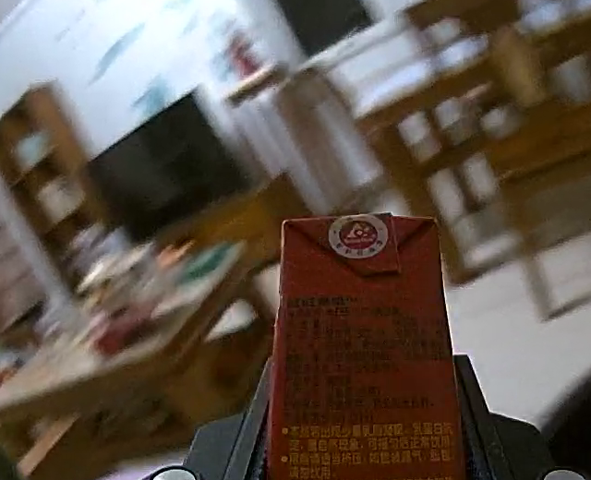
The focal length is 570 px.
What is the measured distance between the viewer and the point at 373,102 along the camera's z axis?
2.197 m

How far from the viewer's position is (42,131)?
14.381 ft

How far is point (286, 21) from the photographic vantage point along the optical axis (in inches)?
152.63

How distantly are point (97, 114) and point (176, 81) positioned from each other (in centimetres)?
83.2

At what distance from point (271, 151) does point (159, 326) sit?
190.7 cm

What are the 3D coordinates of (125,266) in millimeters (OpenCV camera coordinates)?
(-843, 127, 2733)

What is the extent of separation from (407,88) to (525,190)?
2.199 feet

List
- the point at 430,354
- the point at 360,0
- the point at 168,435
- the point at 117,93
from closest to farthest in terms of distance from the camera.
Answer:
1. the point at 430,354
2. the point at 168,435
3. the point at 360,0
4. the point at 117,93

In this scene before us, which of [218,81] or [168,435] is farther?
[218,81]

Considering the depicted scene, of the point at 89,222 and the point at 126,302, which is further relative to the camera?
the point at 89,222

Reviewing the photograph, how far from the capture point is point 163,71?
165.59 inches

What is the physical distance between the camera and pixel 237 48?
3.563 meters

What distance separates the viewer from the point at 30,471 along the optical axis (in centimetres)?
113.7

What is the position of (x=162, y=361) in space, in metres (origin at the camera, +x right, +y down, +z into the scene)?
(-0.492, 0.438, 2.015)

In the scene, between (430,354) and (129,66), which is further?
(129,66)

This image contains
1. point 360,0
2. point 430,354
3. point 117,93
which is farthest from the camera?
point 117,93

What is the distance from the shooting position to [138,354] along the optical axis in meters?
2.087

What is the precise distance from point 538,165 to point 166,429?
176.5 centimetres

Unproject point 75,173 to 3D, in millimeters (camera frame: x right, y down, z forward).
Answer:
(-1816, -545, 4427)

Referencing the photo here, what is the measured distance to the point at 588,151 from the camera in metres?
1.491

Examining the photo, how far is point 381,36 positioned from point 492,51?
235.3 cm

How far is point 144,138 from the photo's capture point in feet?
13.152

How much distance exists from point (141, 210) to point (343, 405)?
4325 millimetres
